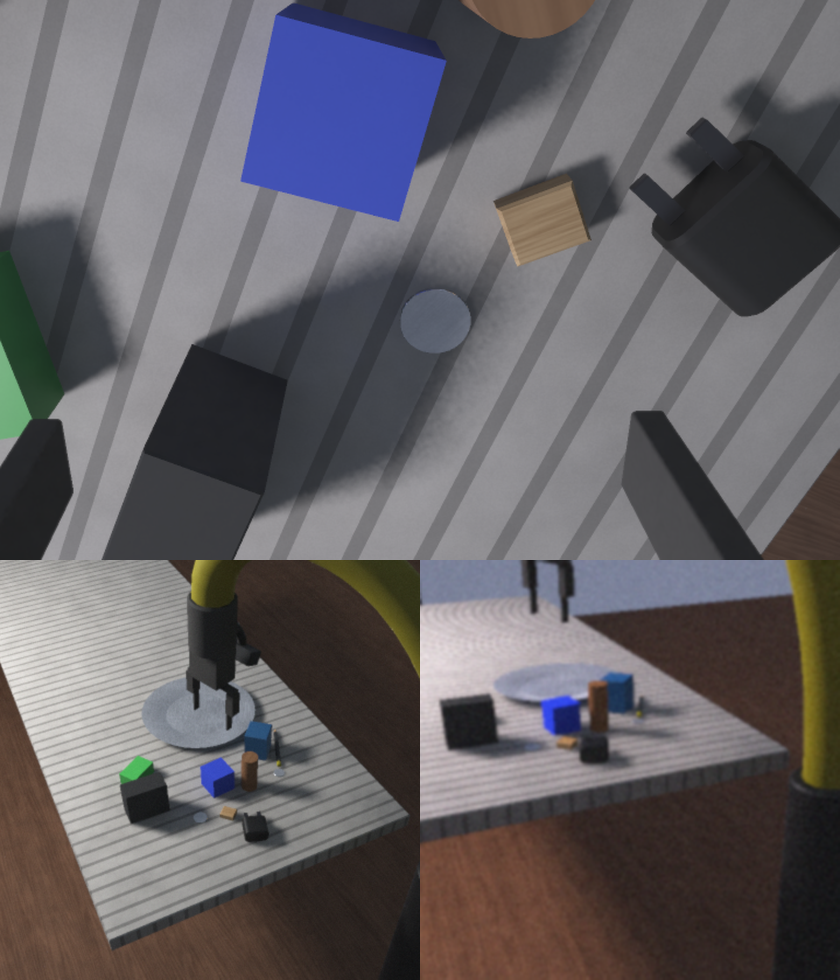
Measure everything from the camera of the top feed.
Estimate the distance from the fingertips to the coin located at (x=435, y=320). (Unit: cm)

18.0 centimeters.

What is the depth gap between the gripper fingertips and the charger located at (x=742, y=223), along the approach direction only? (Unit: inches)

5.5 inches.

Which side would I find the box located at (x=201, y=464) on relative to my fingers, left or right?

Left.

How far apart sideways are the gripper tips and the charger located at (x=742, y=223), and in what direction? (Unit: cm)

11.4 centimeters to the right.

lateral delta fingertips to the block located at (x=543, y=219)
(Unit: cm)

6.2 centimeters to the right.

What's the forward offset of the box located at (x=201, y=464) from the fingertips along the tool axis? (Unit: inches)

4.3 inches.

